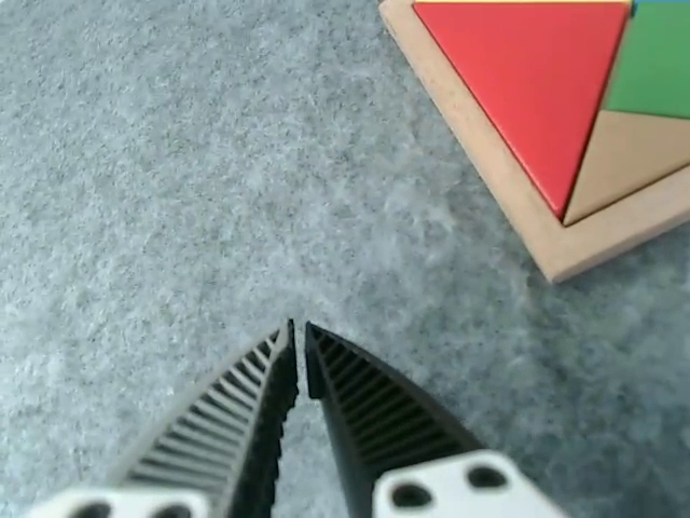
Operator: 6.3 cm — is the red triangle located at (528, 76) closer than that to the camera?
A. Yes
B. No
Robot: B
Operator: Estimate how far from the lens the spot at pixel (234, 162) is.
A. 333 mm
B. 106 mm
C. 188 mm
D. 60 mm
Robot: C
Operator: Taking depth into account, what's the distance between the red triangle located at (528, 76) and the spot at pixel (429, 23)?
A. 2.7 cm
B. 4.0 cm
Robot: B
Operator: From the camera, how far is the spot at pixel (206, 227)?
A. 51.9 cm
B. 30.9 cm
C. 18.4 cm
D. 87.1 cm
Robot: C
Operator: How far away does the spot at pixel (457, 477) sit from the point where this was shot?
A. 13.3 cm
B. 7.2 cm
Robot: B
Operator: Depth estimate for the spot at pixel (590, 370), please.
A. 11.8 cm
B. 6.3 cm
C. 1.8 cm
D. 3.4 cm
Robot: A
